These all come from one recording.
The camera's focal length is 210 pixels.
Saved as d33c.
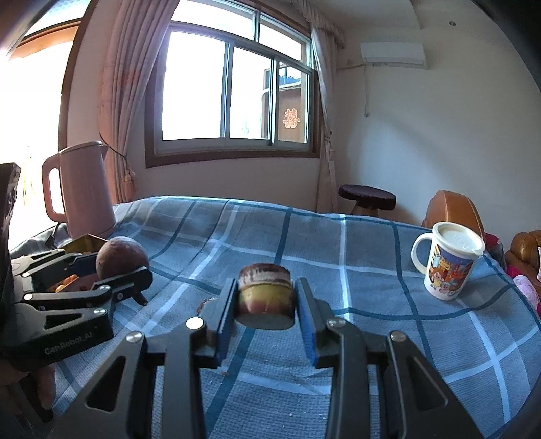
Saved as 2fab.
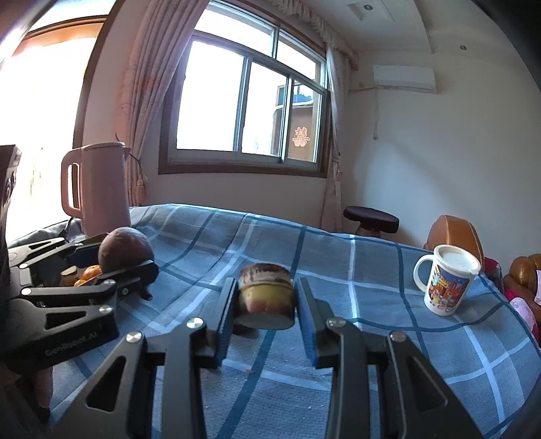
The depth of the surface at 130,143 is 0.84 meters.
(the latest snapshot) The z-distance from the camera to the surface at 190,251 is 0.38 meters.
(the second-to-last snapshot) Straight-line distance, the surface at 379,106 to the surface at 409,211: 1.27 meters.
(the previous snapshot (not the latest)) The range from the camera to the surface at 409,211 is 1.96 meters.
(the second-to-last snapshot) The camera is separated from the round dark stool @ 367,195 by 1.78 meters.
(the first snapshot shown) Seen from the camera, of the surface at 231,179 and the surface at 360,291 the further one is the surface at 231,179.
